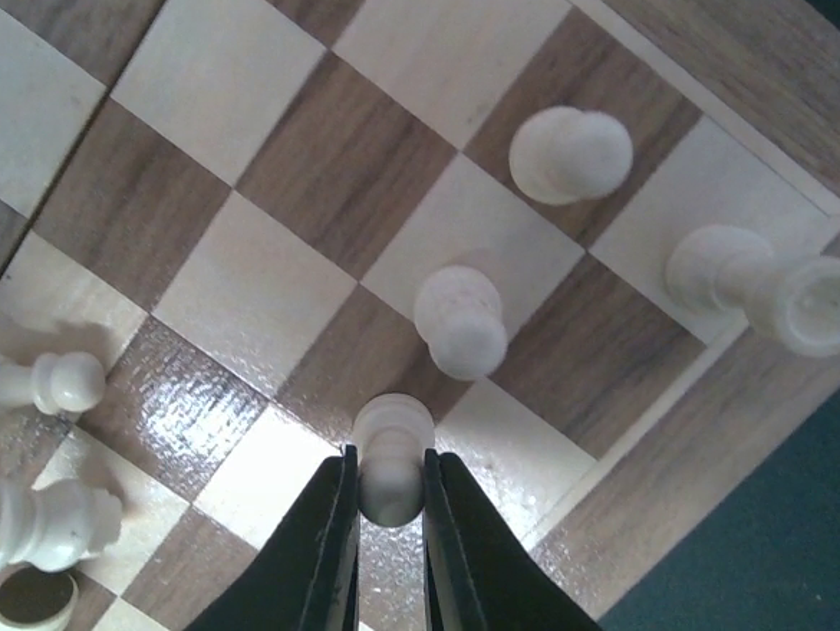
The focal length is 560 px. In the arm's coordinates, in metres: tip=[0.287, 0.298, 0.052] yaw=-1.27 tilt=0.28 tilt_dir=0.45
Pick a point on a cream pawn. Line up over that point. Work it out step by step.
Cream pawn: pixel (392, 447)
Where the gripper would land: (391, 483)
Gap right in the image ~ 0.000 m
Gap up in the image ~ 0.007 m
Image right, in the arm's axes = (cos(yaw), sin(yaw)) = (cos(-1.27), sin(-1.27)) = (0.296, -0.955)
Image up, in the arm's axes = (-sin(yaw), cos(yaw)) = (0.955, 0.296)
Move = gap right * image right + gap up * image up = 0.000 * (0.296, -0.955) + 0.007 * (0.955, 0.296) = (0.007, 0.002) m
Goal = tip + move = (0.287, 0.298) + (0.007, 0.002) = (0.294, 0.300) m
Distance to move = sqrt(0.007**2 + 0.002**2) = 0.007 m
Lined up before moving (within 0.02 m)? 0.007 < 0.02, so yes
